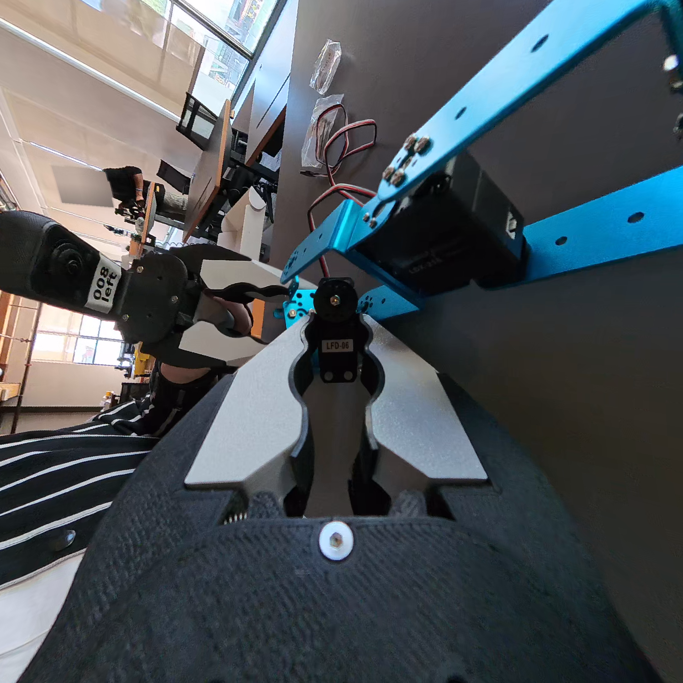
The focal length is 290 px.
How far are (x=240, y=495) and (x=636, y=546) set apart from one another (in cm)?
11.3

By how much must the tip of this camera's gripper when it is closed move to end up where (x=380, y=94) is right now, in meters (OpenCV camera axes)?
(0.030, -0.167, 0.056)

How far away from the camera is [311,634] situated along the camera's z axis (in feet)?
0.132

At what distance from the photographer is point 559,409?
4.02 inches

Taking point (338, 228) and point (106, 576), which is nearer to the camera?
point (106, 576)

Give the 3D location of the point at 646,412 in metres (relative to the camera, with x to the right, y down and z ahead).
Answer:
(0.091, 0.021, 0.086)

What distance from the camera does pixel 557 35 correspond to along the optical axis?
50 mm

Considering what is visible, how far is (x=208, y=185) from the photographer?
7.583 ft

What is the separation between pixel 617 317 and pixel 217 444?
0.419 feet

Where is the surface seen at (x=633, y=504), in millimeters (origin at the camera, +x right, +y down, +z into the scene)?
(87, 48, 85)

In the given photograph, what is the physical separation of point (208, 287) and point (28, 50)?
17.751 ft

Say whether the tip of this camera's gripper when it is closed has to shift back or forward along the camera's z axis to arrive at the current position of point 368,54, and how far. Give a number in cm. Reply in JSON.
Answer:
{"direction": "forward", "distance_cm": 7.7}

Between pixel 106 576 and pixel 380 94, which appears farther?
pixel 380 94

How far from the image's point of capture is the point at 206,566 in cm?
4.7

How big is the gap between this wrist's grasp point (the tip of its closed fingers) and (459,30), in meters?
0.175

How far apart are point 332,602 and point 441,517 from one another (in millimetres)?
29

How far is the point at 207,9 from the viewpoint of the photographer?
293.1 cm

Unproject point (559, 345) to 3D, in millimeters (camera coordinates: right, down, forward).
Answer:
(80, 2, 105)

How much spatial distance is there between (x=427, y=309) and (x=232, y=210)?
1.365 meters

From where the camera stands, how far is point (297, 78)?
0.338m

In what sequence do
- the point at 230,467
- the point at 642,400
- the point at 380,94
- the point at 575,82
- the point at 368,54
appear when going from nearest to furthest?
the point at 230,467 → the point at 642,400 → the point at 575,82 → the point at 380,94 → the point at 368,54

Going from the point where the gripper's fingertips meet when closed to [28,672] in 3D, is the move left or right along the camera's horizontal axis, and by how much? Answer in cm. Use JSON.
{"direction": "left", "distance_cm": 4.2}

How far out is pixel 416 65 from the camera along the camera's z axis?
18.4 cm

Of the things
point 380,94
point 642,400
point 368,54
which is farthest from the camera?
point 368,54

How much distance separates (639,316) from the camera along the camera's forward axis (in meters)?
0.090

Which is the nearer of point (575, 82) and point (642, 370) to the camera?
point (642, 370)

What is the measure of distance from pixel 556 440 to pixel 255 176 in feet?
9.724
